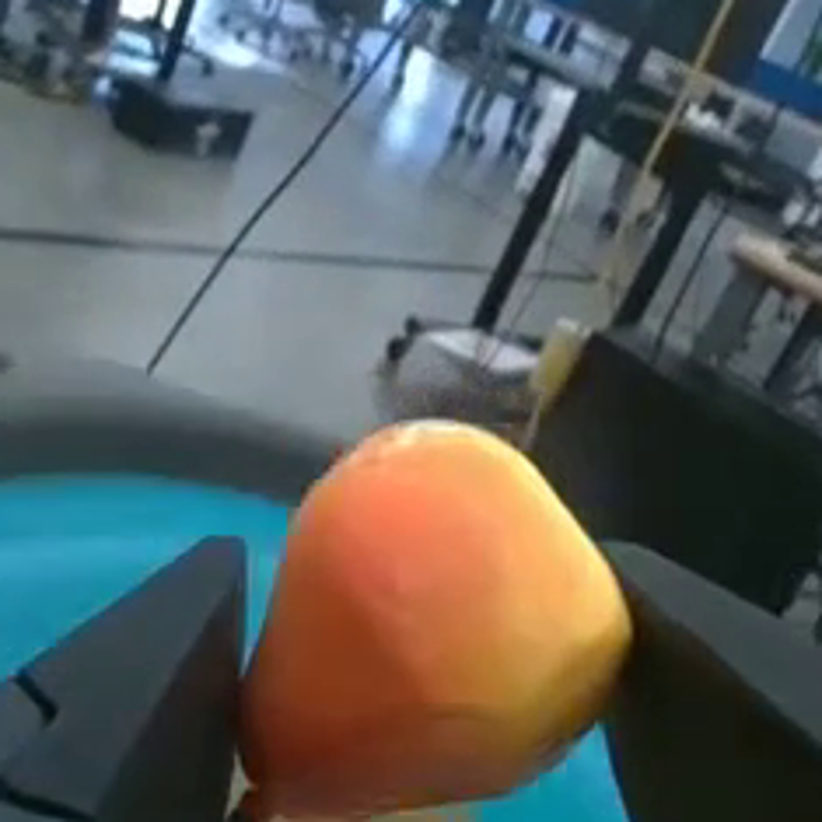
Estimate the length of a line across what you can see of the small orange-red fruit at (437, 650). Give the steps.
True size ≈ 3.2 cm
Opposite edges: (437, 421), (437, 806)
Size in the image = 806 - 421 = 385 px
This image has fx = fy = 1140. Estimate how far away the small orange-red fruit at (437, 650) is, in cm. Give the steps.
Depth = focal length · true size / size in the image = 1140 · 3.2 / 385 = 9.5 cm
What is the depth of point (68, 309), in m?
2.826
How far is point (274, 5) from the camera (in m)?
4.675
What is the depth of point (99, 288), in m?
3.025
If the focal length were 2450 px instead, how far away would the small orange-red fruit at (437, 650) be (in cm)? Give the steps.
Depth = focal length · true size / size in the image = 2450 · 3.2 / 385 = 20.4 cm
